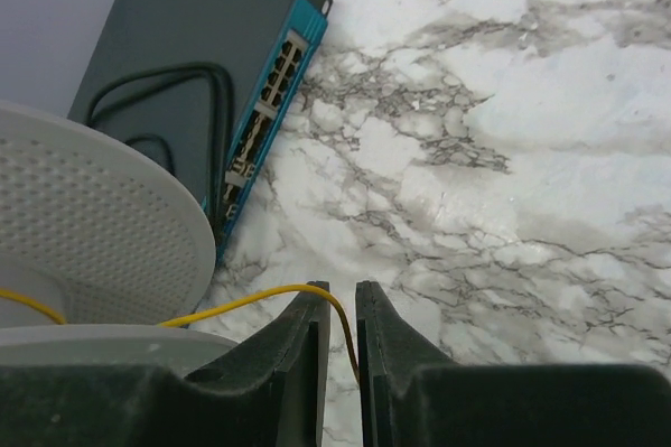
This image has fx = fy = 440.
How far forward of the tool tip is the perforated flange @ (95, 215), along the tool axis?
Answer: Along the gripper's pointing direction, the perforated flange @ (95, 215) lies ahead of the fingertips by 0.5 inches.
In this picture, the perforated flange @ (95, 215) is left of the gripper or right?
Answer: In the photo, the perforated flange @ (95, 215) is found to the left of the gripper.
